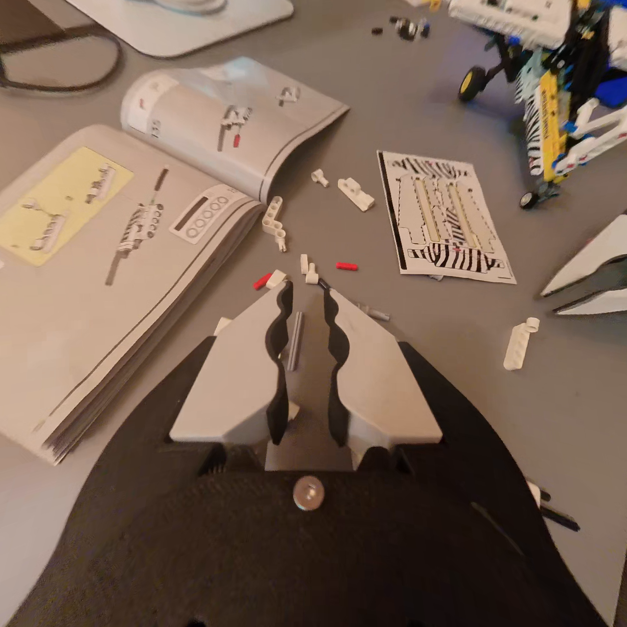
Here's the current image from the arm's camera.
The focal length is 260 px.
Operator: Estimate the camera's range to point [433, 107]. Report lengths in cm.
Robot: 31 centimeters
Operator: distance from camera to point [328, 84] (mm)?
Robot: 291 millimeters
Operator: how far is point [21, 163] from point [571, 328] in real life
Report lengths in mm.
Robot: 434 millimeters
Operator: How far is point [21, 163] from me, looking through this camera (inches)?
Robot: 7 inches
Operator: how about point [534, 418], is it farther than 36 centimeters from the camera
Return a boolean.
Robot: false
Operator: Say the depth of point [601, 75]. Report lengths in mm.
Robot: 219 millimeters
